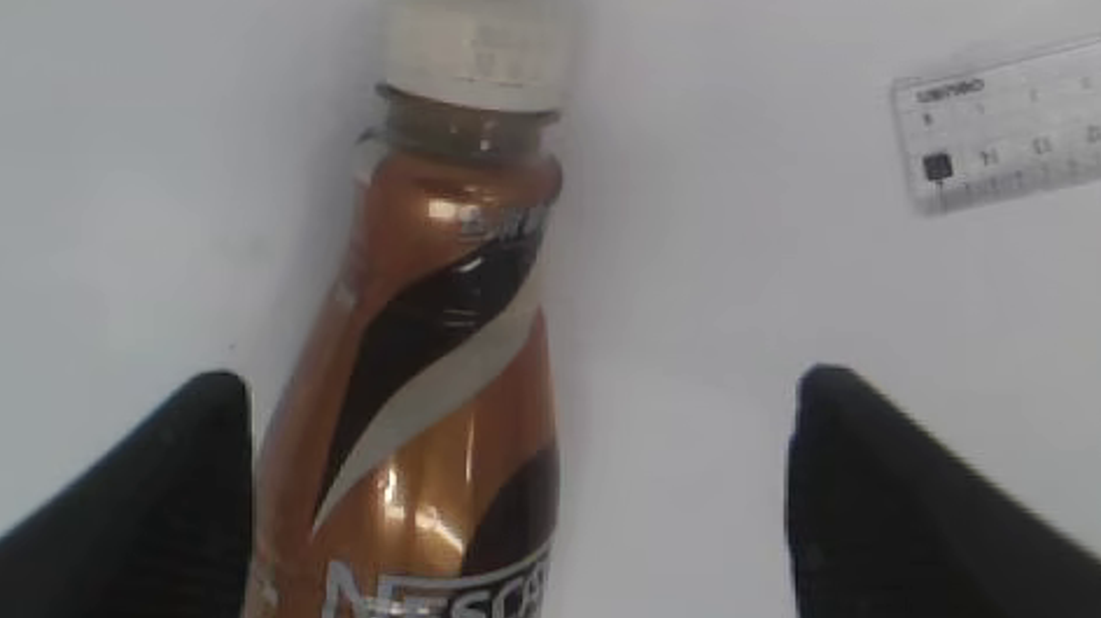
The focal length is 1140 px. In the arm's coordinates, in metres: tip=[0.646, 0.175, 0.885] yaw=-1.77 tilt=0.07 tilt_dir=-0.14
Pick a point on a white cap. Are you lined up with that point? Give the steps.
White cap: pixel (470, 43)
Where the gripper would land: (519, 202)
Offset right in the picture: about -0.009 m
Offset up in the picture: about 0.028 m
Picture right, in the arm's axes = (cos(yaw), sin(yaw)) = (cos(-1.77), sin(-1.77)) = (-0.198, -0.980)
Picture up, in the arm's axes = (-sin(yaw), cos(yaw)) = (0.980, -0.198)
Move = offset right * picture right + offset up * picture up = -0.009 * (-0.198, -0.980) + 0.028 * (0.980, -0.198) = (0.029, 0.003) m
Goal = tip + move = (0.646, 0.175) + (0.029, 0.003) = (0.675, 0.178) m
Distance to move = sqrt(0.029^2 + 0.003^2) = 0.029 m
Lined up (within 0.02 m)? 0.029 >= 0.02, so no
